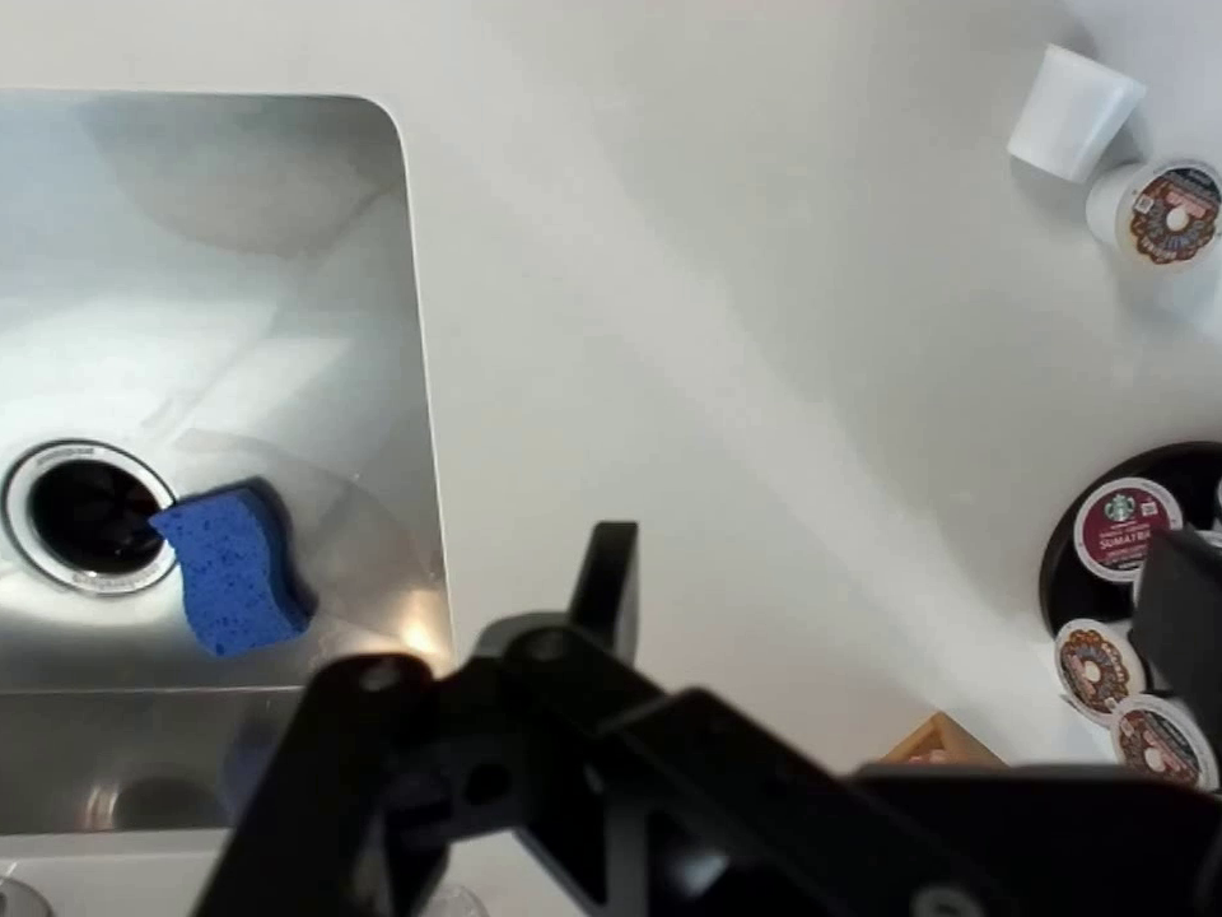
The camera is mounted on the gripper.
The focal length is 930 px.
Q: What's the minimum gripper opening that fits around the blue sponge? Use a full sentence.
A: From the image, the width of the blue sponge is estimated at 0.061 meters.
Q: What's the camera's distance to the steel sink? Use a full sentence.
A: The steel sink is at a depth of 0.443 meters.
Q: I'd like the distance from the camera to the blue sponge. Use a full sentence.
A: The depth of the blue sponge is 0.502 meters.
